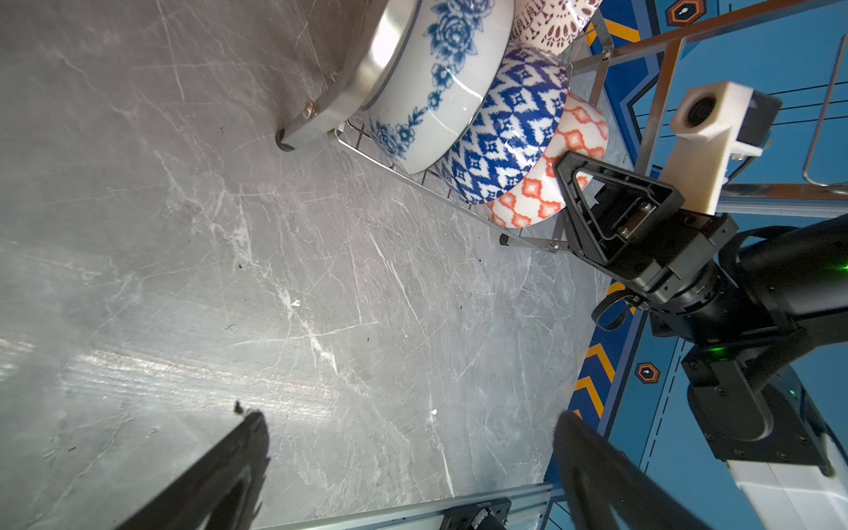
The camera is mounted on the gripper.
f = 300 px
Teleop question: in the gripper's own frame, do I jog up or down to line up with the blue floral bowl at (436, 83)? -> up
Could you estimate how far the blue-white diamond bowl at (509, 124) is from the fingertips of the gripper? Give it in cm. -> 17.2 centimetres
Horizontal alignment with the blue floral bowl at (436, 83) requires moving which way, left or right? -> right
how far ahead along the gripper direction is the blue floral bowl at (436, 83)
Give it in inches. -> 4.3 inches
